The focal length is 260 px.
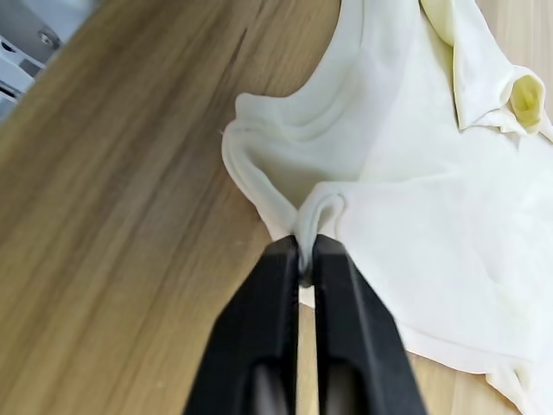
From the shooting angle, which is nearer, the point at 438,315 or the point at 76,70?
the point at 76,70

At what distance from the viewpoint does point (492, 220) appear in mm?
198

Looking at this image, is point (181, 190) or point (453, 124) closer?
point (181, 190)

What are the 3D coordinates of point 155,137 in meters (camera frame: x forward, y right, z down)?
(0.105, -0.051, -0.034)

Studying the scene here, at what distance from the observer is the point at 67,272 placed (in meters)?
0.089

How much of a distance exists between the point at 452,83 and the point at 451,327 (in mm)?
176

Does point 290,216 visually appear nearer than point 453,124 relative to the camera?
Yes

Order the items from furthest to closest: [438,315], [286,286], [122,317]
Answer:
[438,315] → [122,317] → [286,286]

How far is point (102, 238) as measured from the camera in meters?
0.094

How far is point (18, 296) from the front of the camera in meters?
0.083

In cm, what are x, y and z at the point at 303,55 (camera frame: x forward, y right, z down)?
(14.0, 1.1, -8.9)

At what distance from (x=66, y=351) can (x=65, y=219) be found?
4.4 centimetres

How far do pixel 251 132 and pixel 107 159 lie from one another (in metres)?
0.055

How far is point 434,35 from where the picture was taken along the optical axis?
0.186m

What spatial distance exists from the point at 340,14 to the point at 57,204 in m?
0.174

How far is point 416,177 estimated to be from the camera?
0.167 metres

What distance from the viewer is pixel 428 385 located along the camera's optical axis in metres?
0.159

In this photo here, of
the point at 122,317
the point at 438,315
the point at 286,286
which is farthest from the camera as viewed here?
the point at 438,315

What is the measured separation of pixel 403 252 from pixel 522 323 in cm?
14.0

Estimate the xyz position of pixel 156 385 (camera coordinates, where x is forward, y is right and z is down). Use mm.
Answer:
(98, -47, 61)

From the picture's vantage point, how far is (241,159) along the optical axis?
0.106 metres

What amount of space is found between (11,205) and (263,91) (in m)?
0.107

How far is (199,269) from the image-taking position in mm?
108
